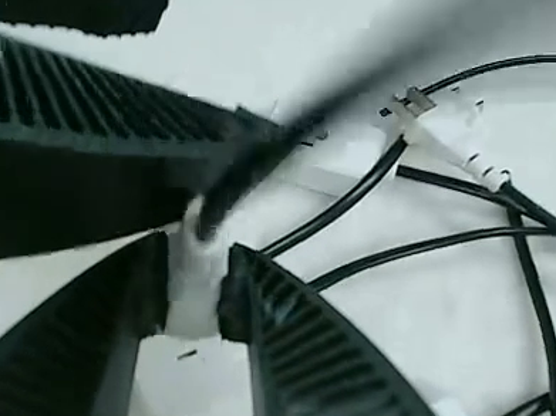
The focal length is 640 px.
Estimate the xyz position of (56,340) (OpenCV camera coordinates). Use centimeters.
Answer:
(-3.4, 2.0, 9.7)

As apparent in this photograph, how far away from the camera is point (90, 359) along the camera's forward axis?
3.71 inches

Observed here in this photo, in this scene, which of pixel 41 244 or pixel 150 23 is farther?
pixel 150 23

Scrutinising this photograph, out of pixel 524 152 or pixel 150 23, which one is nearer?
pixel 150 23

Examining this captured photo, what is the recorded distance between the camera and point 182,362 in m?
0.226

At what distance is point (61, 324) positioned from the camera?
0.329ft

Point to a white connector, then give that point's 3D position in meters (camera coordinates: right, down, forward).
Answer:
(189, 300), at (-0.017, 0.018, 0.123)

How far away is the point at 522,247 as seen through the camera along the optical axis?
0.815 feet

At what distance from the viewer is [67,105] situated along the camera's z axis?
84 millimetres

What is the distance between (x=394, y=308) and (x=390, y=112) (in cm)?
9.0

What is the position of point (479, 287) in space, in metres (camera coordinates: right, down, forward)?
(0.073, 0.029, 0.243)

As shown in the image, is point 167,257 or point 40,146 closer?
point 40,146

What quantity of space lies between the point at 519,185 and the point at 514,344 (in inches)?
2.73

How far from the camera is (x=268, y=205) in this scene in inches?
10.33

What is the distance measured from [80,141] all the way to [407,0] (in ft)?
0.941

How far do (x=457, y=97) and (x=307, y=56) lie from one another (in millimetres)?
72

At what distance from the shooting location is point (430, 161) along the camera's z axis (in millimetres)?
275

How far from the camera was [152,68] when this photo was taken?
12.03 inches
